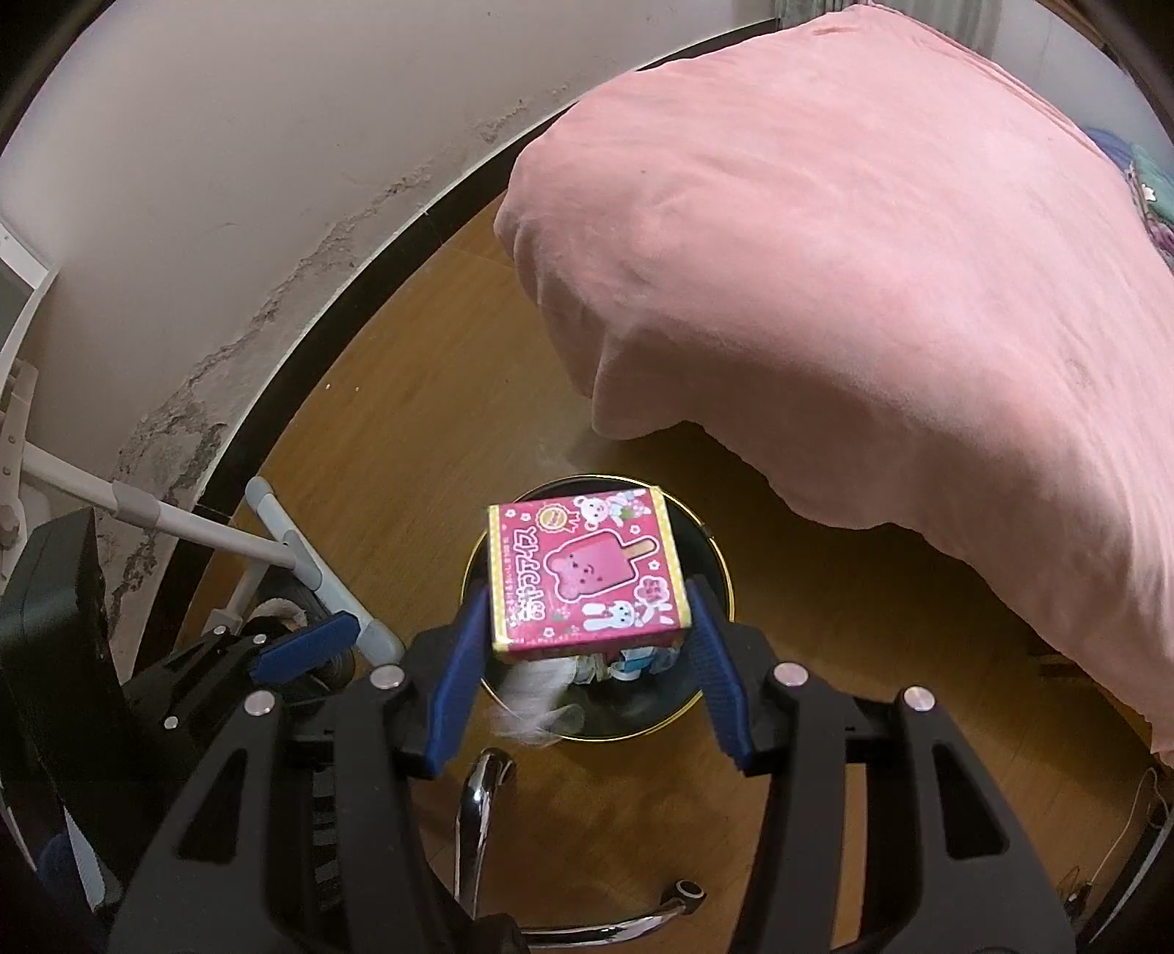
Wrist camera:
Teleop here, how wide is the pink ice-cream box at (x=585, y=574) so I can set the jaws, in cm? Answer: Roughly 4.9 cm.
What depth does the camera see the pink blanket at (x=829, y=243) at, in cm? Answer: Roughly 24.7 cm.
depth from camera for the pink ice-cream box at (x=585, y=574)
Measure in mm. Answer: Roughly 113 mm.
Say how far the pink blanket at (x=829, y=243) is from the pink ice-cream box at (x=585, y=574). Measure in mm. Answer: Roughly 286 mm.
